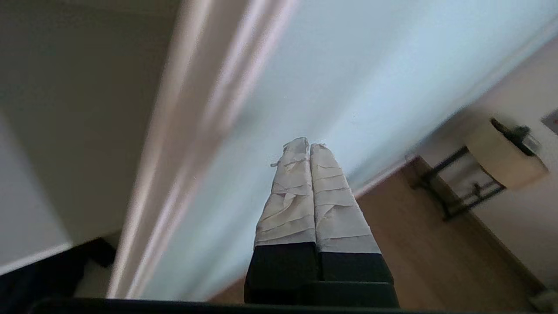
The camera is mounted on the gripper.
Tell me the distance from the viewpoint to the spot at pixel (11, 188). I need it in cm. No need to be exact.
35
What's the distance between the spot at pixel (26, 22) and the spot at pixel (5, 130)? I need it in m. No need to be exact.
0.30
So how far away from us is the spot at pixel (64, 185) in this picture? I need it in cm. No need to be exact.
38
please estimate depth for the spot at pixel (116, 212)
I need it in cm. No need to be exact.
39
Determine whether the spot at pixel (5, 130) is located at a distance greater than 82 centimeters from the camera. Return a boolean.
false
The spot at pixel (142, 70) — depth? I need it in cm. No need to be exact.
62
